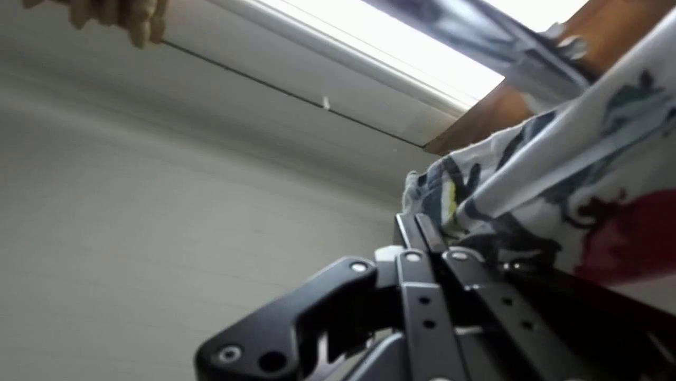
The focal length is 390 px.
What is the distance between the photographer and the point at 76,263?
0.90 metres

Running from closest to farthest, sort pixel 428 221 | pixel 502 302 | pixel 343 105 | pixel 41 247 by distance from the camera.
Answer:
1. pixel 502 302
2. pixel 428 221
3. pixel 41 247
4. pixel 343 105

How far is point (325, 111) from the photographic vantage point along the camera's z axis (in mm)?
1306

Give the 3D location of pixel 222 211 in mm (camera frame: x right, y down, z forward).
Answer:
(-358, 58, 1174)

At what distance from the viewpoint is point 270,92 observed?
1231 mm

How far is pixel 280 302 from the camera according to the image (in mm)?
102

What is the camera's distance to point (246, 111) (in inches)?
50.47

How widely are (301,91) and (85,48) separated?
0.60 metres

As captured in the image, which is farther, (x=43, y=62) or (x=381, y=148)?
(x=381, y=148)

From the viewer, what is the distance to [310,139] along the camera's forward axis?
1.40 m

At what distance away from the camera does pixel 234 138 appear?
1312 mm

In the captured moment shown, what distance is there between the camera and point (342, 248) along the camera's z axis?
137.3cm

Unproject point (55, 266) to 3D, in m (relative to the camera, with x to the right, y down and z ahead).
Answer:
(-0.640, 0.168, 0.871)

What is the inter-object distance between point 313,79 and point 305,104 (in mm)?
112

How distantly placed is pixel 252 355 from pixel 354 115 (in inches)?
49.82

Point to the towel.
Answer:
(628, 153)

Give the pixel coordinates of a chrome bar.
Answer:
[470, 37]

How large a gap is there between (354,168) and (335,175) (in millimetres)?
80
